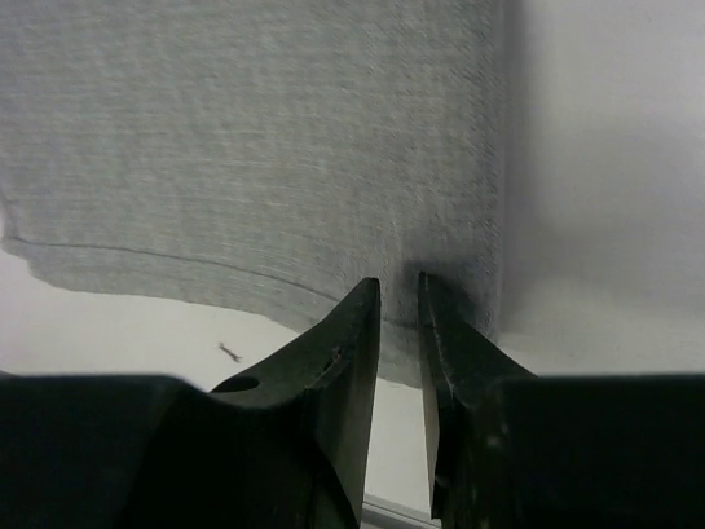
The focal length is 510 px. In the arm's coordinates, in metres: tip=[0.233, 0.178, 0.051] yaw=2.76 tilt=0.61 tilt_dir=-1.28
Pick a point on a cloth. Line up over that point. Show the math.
Cloth: at (251, 98)
Where the gripper would land: (420, 264)
Error right in the picture ≈ -0.058 m
Error up in the picture ≈ 0.049 m
Picture right, in the arm's axes = (cos(yaw), sin(yaw)) = (cos(2.76), sin(2.76)) = (-0.928, 0.372)
Picture up, in the arm's axes = (-sin(yaw), cos(yaw)) = (-0.372, -0.928)
Move = error right × picture right + error up × picture up = -0.058 × (-0.928, 0.372) + 0.049 × (-0.372, -0.928) = (0.036, -0.067) m
New position = tip + move = (0.233, 0.178) + (0.036, -0.067) = (0.269, 0.111) m
Length of the move = √(0.036² + (-0.067)²) = 0.076 m
Lined up before the move (within 0.02 m)? 0.076 ≥ 0.02, so no
